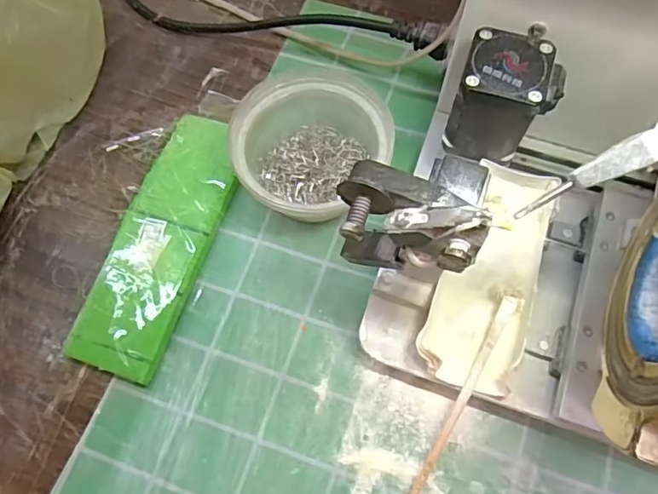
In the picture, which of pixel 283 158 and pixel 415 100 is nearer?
pixel 283 158

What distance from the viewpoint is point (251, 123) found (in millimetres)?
332

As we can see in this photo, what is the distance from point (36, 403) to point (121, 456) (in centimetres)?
6.5

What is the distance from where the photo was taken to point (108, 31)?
1.376 ft

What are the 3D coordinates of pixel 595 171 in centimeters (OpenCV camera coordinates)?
(9.0, -2.5, 17.5)

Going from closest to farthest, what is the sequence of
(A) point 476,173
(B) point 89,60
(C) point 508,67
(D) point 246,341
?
(A) point 476,173 < (C) point 508,67 < (D) point 246,341 < (B) point 89,60

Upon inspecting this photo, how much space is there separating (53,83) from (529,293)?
13.49 inches

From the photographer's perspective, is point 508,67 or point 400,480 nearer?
point 508,67

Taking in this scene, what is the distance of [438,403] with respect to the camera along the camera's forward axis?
0.305 metres

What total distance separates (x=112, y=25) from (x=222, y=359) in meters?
0.294

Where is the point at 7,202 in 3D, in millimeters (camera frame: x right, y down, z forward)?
(-221, -31, 357)

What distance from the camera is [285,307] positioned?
33.0 centimetres

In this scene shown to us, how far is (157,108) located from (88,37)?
0.067 metres

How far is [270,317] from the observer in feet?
1.076

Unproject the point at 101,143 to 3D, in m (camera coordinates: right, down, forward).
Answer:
(-0.167, -0.076, 0.380)

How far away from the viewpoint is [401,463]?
295mm

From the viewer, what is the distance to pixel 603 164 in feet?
0.571

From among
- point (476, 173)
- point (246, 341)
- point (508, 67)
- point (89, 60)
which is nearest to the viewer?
point (476, 173)

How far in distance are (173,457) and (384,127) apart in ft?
0.758

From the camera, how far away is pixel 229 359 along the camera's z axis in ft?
1.039

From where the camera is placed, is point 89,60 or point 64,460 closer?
point 64,460

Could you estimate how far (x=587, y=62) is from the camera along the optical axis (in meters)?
0.289

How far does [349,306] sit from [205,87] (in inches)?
8.07
